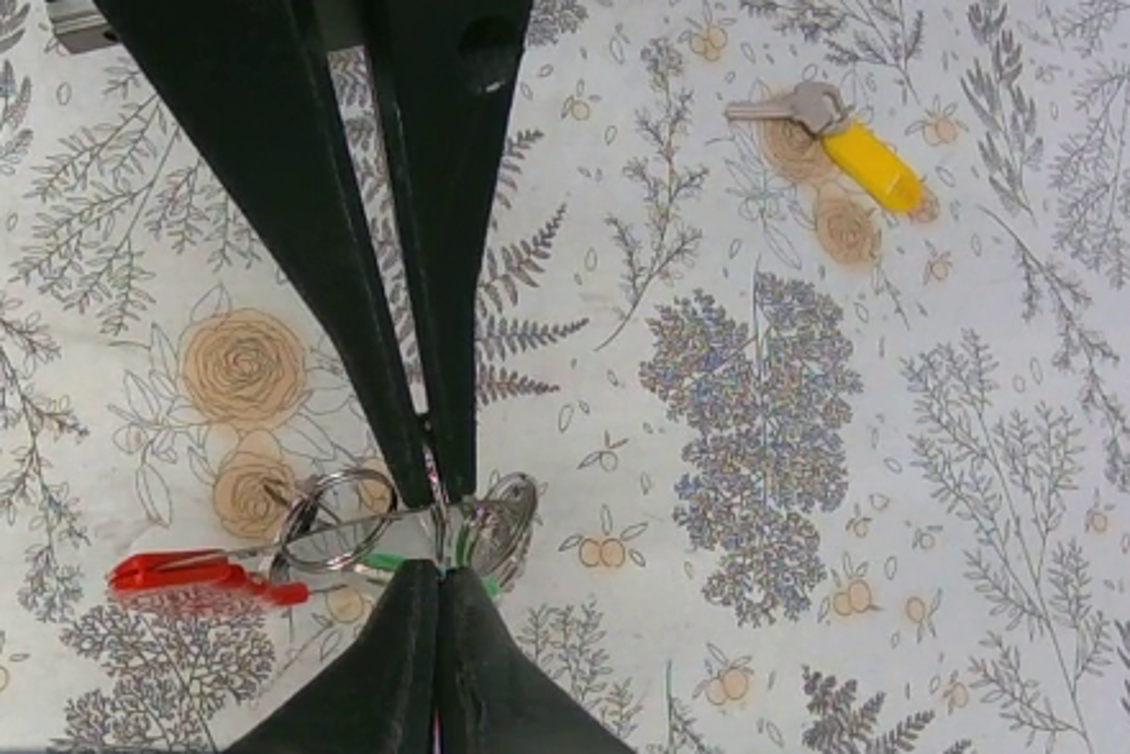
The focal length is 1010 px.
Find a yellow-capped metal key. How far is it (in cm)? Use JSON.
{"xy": [813, 106], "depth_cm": 39.1}
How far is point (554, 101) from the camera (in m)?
0.36
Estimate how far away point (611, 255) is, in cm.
35.8
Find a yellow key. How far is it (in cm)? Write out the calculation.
Position in the image: (854, 147)
Endpoints: (836, 131), (917, 206)
Size in pixels = sqrt((917 - 836)^2 + (206 - 131)^2) = 110 px
True size ≈ 4.5 cm
Distance from the camera = focal length * true size / size in pixels = 1010 * 4.5 / 110 = 41.3 cm
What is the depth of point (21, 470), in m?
0.29
